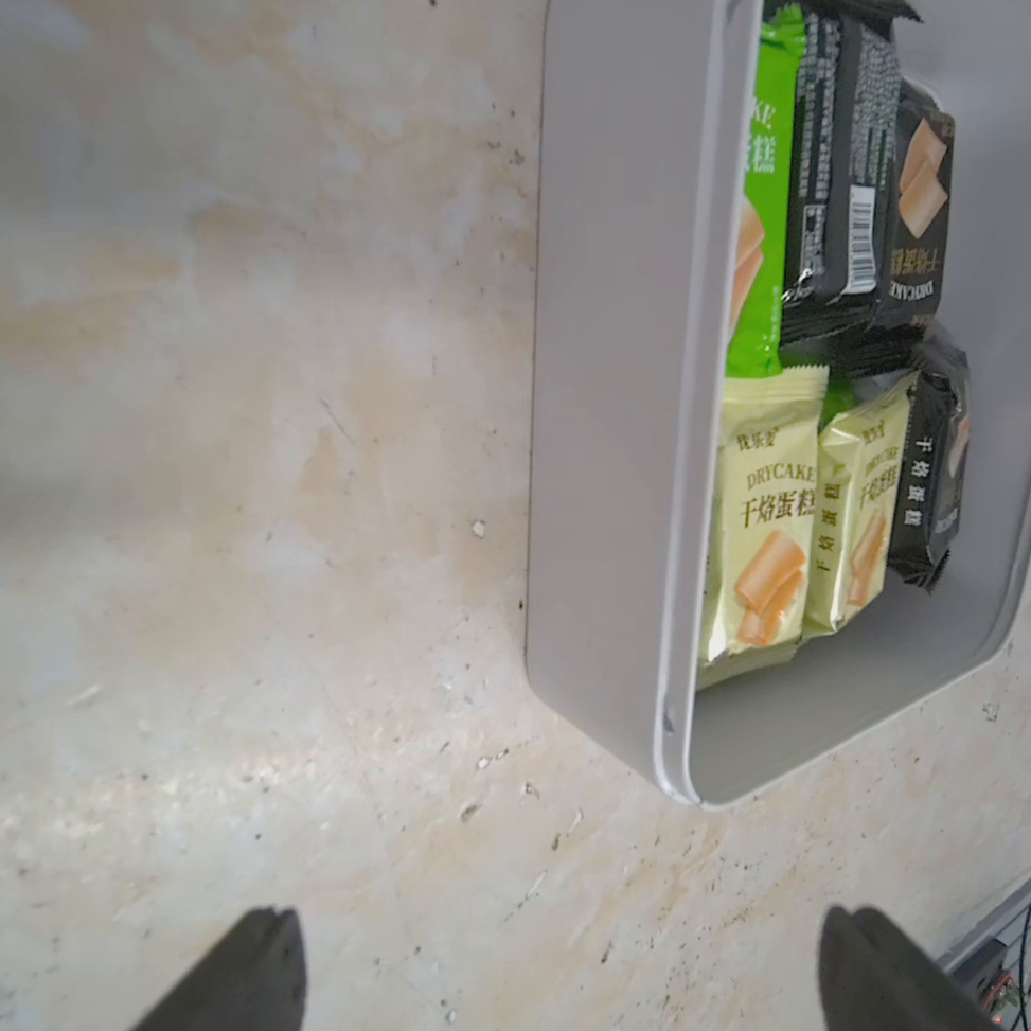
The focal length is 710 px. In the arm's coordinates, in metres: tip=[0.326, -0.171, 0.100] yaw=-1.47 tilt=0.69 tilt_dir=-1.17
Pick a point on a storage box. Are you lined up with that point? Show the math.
Storage box: pixel (612, 347)
Going straight down, the gripper lands at: (300, 665)
Offset right in the image ≈ 0.063 m
Offset up in the image ≈ 0.065 m
Image right, in the arm's axes = (cos(yaw), sin(yaw)) = (cos(-1.47), sin(-1.47)) = (0.101, -0.995)
Image up, in the arm's axes = (-sin(yaw), cos(yaw)) = (0.995, 0.101)
Move = offset right × image right + offset up × image up = 0.063 × (0.101, -0.995) + 0.065 × (0.995, 0.101) = (0.071, -0.056) m
New position = tip + move = (0.326, -0.171) + (0.071, -0.056) = (0.397, -0.227) m
Distance to move = √(0.071² + (-0.056)²) = 0.090 m
Lined up (within 0.02 m)? 0.090 ≥ 0.02, so no
